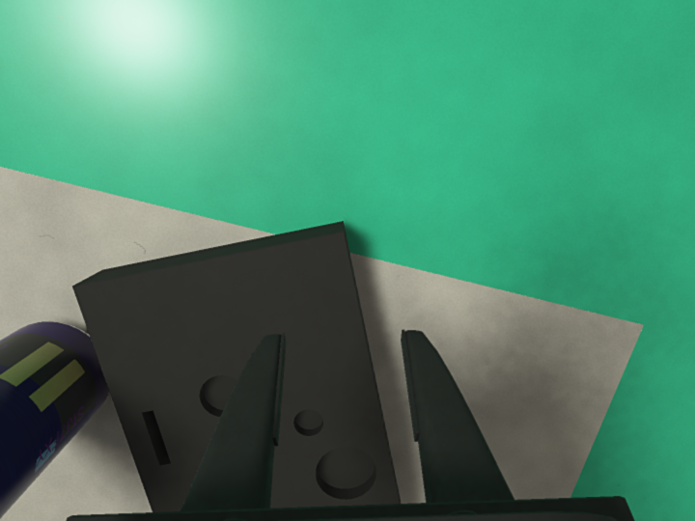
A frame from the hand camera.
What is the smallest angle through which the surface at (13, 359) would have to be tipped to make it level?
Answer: ~90 deg.
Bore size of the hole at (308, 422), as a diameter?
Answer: ~1.3cm.
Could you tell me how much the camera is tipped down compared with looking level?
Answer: ~76 deg.
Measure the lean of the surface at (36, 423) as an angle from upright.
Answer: ~0 deg.
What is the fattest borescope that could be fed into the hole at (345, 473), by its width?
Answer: ~2.8cm.
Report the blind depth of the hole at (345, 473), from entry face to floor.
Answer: ~0.7cm.
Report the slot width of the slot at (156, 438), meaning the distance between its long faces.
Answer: ~0.5cm.
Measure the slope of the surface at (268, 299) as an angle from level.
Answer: ~0 deg.
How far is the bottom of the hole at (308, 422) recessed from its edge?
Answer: ~0.5cm.
